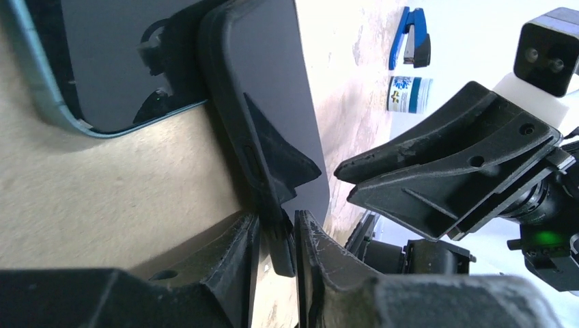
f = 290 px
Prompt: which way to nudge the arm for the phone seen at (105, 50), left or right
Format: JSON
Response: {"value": "left"}

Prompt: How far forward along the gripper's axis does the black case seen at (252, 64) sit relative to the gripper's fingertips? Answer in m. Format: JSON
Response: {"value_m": 0.022}

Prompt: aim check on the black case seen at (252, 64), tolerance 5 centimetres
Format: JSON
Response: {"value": false}

